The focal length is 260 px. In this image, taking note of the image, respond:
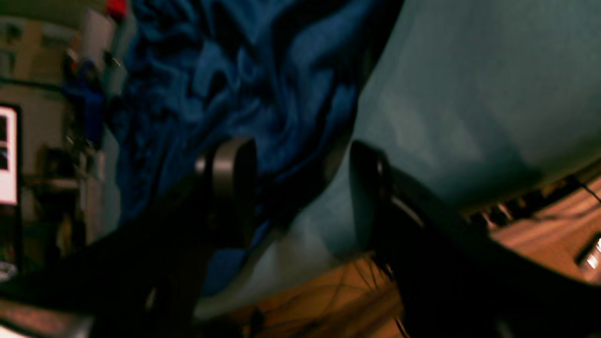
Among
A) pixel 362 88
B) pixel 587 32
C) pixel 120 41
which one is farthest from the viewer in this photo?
pixel 120 41

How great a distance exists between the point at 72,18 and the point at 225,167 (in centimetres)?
91.6

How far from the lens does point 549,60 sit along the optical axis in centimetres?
7.9

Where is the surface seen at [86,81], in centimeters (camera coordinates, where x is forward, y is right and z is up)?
(67.0, -56.5, 23.2)

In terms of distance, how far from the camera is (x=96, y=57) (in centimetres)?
67.9

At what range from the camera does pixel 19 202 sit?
79.5 centimetres

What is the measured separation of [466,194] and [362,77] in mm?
68

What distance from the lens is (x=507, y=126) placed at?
0.087 m

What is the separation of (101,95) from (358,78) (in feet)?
2.532

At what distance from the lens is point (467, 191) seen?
88 mm

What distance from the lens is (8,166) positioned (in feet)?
2.508

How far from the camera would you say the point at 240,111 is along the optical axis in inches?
6.69

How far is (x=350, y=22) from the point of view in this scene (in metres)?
0.120

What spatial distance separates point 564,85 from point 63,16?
0.987 metres

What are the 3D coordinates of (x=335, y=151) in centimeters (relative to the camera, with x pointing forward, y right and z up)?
(12.7, 1.7, 0.9)

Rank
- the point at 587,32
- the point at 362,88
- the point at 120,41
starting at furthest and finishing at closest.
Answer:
the point at 120,41 > the point at 362,88 > the point at 587,32

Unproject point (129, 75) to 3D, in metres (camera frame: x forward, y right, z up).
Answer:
(0.349, -0.234, 0.128)

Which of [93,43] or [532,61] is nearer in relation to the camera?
[532,61]

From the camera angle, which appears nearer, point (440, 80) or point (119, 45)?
point (440, 80)

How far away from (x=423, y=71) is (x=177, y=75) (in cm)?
22.6

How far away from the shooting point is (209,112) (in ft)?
0.632

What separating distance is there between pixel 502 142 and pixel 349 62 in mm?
71

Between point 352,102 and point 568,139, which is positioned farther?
point 352,102
